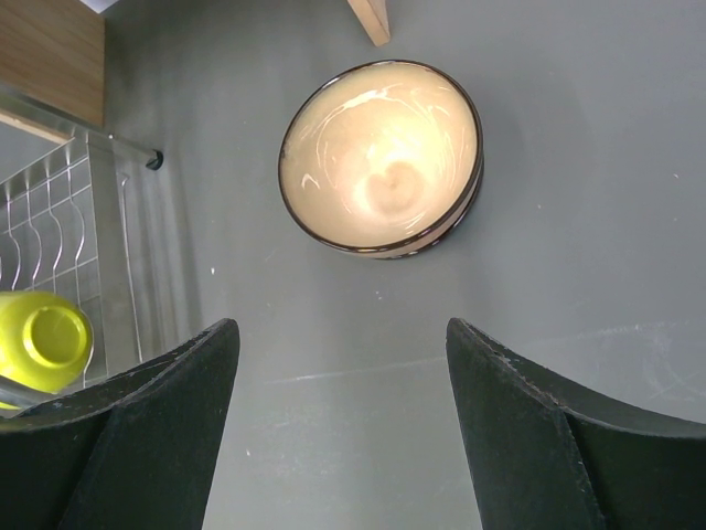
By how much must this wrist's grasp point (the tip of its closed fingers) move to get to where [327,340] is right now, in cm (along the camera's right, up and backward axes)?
(-1.9, -4.2, -22.7)

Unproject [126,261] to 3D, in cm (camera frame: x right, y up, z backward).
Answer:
(-22.6, 0.8, -42.8)

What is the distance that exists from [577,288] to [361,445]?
205 mm

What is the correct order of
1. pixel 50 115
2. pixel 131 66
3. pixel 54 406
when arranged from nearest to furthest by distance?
1. pixel 54 406
2. pixel 50 115
3. pixel 131 66

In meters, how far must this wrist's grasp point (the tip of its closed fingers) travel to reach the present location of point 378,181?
0.19

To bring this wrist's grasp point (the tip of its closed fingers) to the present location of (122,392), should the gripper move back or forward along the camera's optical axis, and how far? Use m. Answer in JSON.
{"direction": "back", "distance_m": 0.065}

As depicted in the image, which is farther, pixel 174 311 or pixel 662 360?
pixel 174 311

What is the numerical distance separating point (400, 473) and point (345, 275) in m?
0.16

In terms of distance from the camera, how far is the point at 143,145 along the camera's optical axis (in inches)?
20.04

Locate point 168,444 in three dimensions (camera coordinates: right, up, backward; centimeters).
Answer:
(-3.9, -3.7, -9.0)

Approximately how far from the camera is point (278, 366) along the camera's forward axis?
39.2 centimetres

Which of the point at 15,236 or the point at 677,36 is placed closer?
the point at 677,36

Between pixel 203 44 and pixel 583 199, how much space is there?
0.43 meters

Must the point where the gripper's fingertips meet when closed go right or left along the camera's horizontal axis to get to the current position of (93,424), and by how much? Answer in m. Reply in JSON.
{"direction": "left", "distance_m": 0.036}

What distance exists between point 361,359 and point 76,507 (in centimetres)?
30.4

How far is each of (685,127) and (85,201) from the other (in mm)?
578

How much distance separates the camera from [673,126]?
0.29 m

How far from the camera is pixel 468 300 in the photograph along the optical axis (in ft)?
1.08

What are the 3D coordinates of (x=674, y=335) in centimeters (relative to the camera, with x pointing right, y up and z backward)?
(20.6, -4.2, -27.3)

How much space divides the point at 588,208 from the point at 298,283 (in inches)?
9.51

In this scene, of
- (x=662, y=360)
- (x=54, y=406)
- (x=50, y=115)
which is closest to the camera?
(x=54, y=406)

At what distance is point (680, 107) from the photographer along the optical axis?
289mm

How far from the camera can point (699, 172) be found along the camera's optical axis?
0.28 meters

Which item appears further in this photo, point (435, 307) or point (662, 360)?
point (435, 307)

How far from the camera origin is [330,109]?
29.3 centimetres

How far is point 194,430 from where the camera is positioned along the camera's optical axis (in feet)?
0.35

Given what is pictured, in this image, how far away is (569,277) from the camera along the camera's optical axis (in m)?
0.30
